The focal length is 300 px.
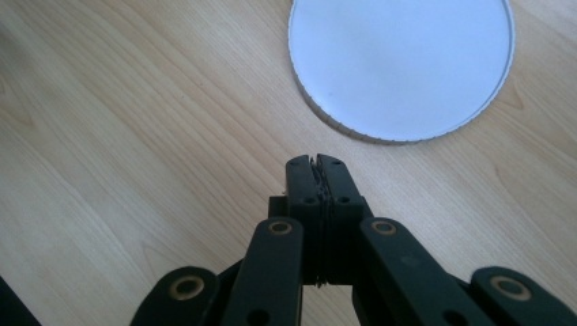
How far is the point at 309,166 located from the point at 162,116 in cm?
17.2

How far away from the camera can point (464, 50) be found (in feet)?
0.728

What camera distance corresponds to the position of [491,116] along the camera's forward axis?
227 mm

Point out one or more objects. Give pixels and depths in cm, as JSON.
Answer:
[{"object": "round white base plate", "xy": [400, 64], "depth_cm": 22.2}]

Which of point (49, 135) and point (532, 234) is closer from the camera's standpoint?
point (532, 234)

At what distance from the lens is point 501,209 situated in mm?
220

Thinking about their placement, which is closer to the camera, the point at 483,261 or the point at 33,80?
the point at 483,261

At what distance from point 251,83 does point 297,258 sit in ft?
0.656

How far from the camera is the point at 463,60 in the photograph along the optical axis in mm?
221

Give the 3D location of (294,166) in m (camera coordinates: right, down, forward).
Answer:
(0.003, 0.001, 0.117)

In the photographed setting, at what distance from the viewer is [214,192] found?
0.765ft

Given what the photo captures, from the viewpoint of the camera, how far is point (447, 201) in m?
0.223

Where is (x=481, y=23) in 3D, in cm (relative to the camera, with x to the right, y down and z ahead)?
(14.7, -10.6, 22.3)

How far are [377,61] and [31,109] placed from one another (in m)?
0.288

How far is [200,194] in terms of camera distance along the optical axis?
233 mm

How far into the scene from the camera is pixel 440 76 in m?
0.220

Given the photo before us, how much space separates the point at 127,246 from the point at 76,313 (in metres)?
0.064
